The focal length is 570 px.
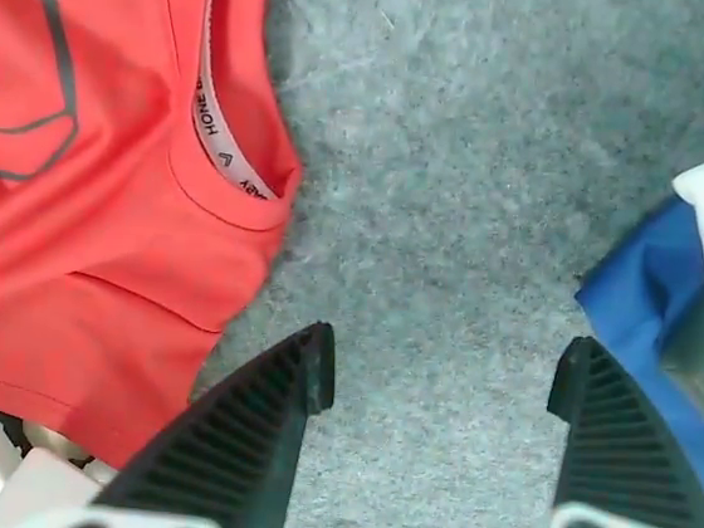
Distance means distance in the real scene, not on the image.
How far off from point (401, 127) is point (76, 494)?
0.19 meters

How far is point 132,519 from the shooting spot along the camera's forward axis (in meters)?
0.07

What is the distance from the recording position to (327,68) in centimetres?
18.6

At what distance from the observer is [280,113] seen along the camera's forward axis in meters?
0.19

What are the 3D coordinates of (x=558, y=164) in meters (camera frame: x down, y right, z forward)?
(-0.035, 0.072, 0.198)

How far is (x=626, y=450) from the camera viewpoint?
0.09 metres

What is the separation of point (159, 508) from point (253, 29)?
0.15 meters

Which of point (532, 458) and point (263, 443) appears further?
point (532, 458)

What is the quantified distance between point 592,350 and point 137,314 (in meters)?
0.18

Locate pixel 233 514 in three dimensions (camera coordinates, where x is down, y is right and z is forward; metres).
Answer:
(0.035, -0.017, 0.082)

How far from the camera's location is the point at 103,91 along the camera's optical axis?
191 millimetres

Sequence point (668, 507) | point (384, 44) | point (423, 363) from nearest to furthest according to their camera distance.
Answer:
1. point (668, 507)
2. point (384, 44)
3. point (423, 363)

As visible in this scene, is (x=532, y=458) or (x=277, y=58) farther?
(x=532, y=458)

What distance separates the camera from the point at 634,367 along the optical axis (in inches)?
8.29

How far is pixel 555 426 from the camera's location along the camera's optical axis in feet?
0.82

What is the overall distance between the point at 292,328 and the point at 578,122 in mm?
132

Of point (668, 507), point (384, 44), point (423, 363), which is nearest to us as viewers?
point (668, 507)

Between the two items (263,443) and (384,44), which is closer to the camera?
(263,443)

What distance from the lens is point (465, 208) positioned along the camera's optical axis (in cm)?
20.6

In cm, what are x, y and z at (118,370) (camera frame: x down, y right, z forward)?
(4.5, -9.8, 24.4)

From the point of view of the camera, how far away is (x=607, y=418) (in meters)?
0.10

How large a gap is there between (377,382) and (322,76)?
0.417ft

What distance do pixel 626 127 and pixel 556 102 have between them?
26 mm
